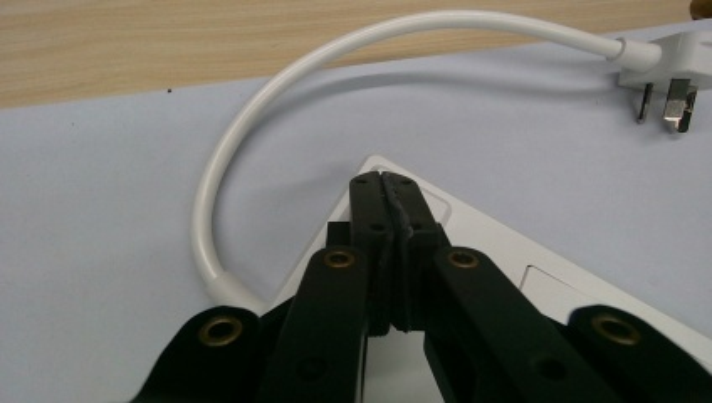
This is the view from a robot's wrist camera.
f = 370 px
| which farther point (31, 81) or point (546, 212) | point (31, 81) |
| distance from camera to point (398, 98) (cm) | 16.5 |
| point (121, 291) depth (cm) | 12.1 |
